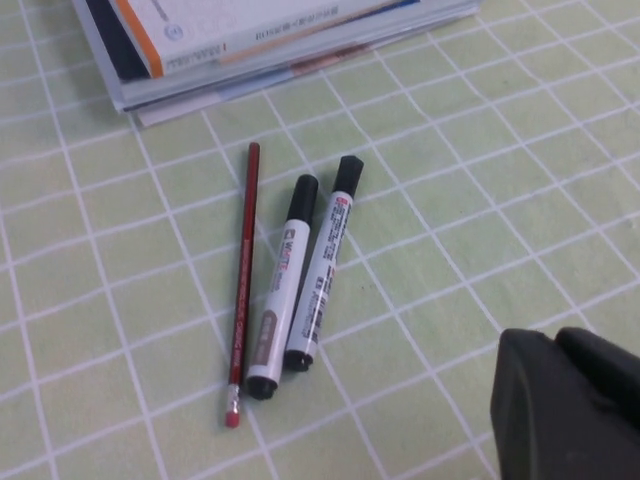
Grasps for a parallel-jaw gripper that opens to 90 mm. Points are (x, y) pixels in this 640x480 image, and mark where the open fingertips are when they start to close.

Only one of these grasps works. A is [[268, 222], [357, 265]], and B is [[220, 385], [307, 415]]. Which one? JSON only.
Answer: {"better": "A", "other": "off_balance"}

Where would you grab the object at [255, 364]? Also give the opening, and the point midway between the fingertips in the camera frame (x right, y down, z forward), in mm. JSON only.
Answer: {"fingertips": [[259, 258], [354, 277]], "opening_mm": 57, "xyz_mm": [-4, 11, 354]}

